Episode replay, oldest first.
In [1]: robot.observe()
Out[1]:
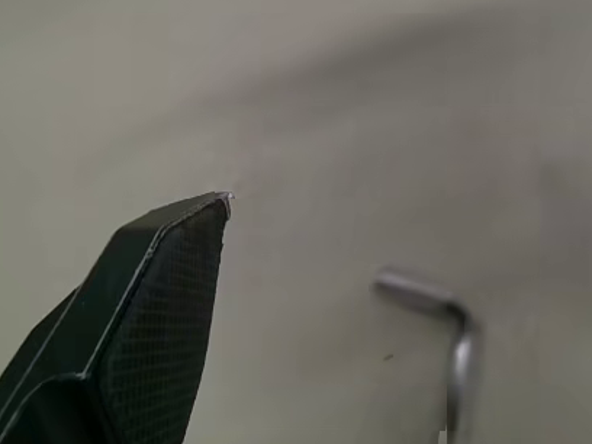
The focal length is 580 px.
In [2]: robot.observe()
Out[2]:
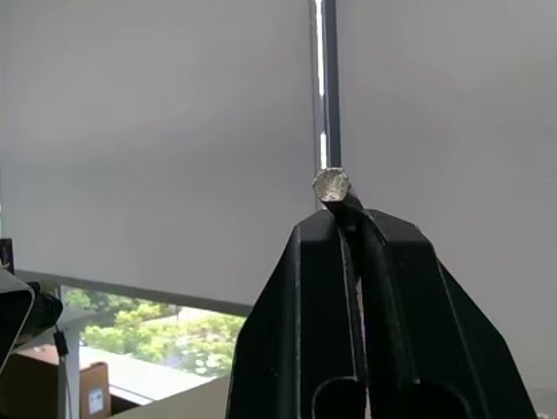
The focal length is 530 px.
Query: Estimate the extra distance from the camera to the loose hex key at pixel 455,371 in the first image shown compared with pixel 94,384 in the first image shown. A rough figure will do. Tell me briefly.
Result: It's 7 cm farther away.
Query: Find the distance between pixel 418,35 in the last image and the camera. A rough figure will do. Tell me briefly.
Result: About 74 cm.
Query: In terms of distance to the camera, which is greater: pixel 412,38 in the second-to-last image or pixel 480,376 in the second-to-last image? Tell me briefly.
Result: Looks like pixel 412,38 in the second-to-last image.
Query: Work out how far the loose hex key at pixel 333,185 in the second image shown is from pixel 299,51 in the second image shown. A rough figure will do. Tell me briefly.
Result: Close to 79 cm.
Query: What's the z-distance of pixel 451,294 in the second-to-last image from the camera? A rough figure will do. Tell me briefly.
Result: The camera is 13 cm from pixel 451,294 in the second-to-last image.
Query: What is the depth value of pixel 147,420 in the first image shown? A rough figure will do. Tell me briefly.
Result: Approximately 7 cm.
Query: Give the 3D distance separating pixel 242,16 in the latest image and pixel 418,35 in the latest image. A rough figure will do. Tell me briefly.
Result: 31 cm or so.
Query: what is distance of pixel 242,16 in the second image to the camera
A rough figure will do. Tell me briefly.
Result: I'd estimate 89 cm.
